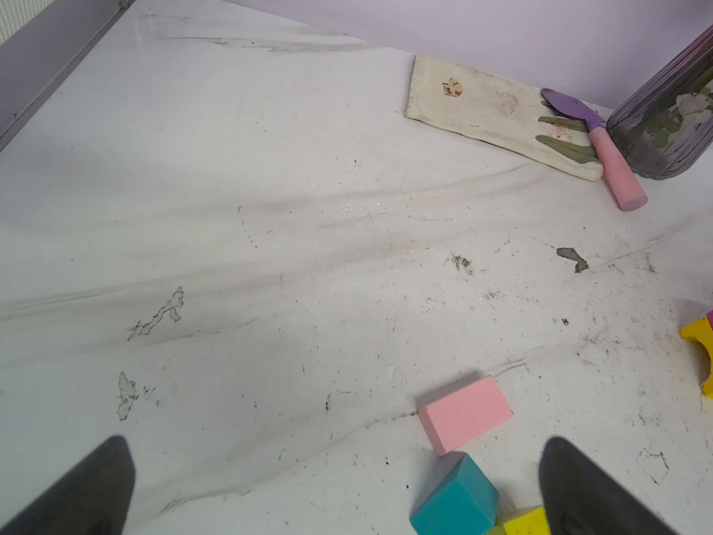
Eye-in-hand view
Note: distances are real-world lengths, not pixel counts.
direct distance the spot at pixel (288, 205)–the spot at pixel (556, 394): 0.262 m
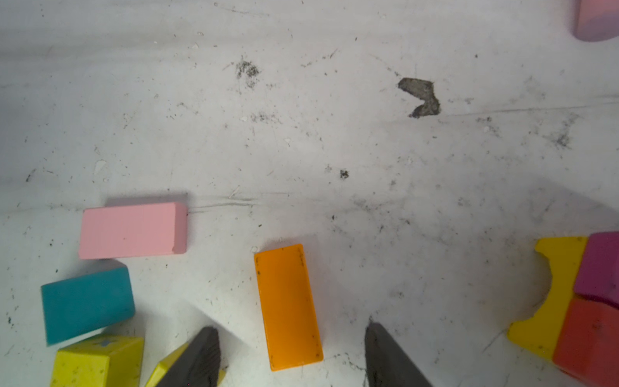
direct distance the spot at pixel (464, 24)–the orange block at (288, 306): 0.214 m
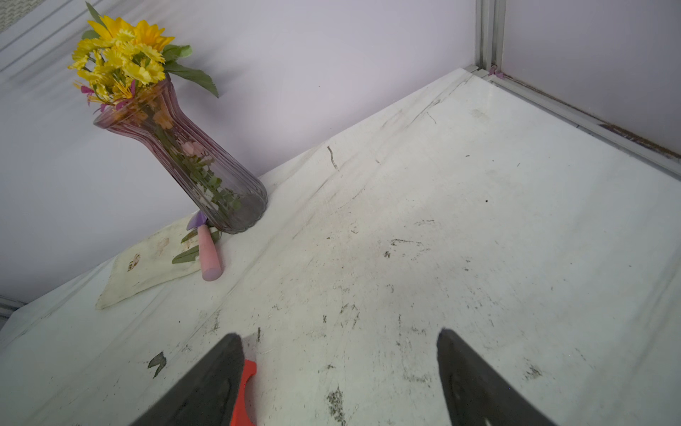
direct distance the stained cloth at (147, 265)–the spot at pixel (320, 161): 0.364 m
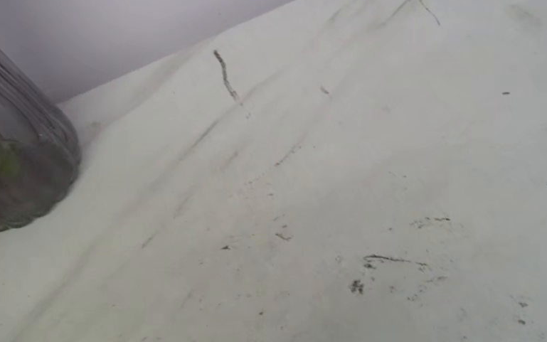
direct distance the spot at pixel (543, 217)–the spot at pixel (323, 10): 0.248 m
